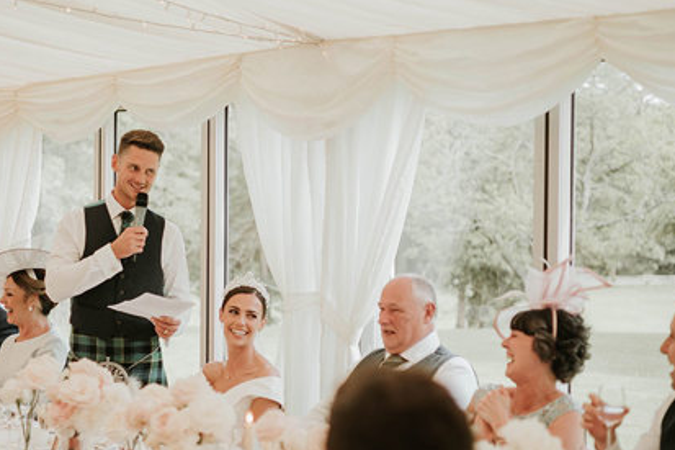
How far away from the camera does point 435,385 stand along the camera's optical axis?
1.30 meters

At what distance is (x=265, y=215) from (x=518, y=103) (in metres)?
1.68

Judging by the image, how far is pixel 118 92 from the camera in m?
6.86

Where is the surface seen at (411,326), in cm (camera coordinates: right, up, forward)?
(26, -36, 414)

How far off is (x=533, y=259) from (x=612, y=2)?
1379 mm

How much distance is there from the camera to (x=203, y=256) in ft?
23.2

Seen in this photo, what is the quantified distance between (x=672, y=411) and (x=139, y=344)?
2563 mm

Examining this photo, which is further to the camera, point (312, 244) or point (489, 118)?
point (312, 244)

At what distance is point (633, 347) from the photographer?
524 centimetres

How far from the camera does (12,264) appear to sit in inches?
197

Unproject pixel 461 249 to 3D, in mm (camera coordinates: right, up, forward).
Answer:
(607, -121, 5774)

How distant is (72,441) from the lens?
3.17 metres

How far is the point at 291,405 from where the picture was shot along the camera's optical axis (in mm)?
6023

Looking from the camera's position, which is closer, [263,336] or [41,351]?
[41,351]

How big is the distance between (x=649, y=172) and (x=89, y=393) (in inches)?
114

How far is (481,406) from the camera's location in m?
3.39

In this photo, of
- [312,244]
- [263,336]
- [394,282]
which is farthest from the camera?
[263,336]

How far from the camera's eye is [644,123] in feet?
16.7

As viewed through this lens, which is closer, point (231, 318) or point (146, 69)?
point (231, 318)

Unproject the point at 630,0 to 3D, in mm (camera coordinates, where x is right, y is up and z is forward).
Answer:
(1072, 822, 4385)

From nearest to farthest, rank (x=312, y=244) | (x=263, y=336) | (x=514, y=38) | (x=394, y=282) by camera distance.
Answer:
(x=394, y=282) < (x=514, y=38) < (x=312, y=244) < (x=263, y=336)

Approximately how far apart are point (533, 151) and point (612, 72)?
506 mm

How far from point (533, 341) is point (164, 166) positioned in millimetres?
4310
